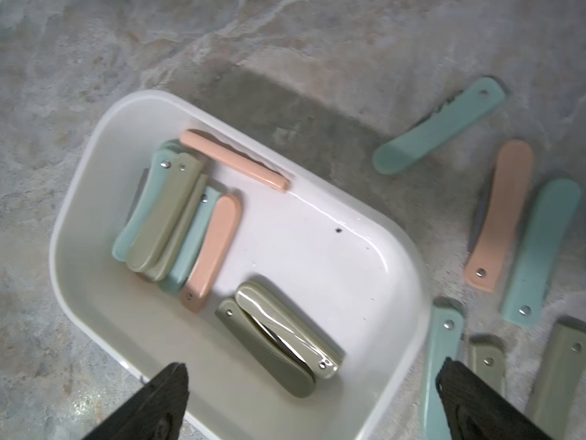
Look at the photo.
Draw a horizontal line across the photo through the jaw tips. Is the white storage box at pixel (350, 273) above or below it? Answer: above
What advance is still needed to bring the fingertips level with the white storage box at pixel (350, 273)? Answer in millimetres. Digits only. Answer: 108
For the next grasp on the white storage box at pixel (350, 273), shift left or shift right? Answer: right
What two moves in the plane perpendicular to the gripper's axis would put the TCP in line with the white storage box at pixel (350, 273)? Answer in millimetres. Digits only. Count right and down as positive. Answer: (32, 36)
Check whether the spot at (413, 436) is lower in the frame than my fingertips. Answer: yes
